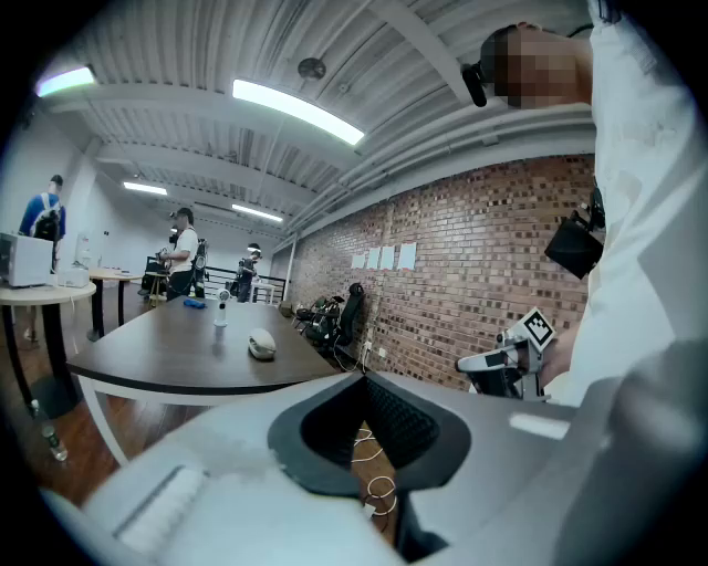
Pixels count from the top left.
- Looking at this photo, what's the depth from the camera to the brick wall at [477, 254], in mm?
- About 1146 mm from the camera.
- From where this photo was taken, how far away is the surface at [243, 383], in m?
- Close to 0.339 m.
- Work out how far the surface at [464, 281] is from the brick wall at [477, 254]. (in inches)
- About 9.4 in.
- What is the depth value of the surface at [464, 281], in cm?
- It's about 121.2 cm away.
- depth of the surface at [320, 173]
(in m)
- Maybe 2.580 m.
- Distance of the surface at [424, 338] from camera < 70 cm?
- no
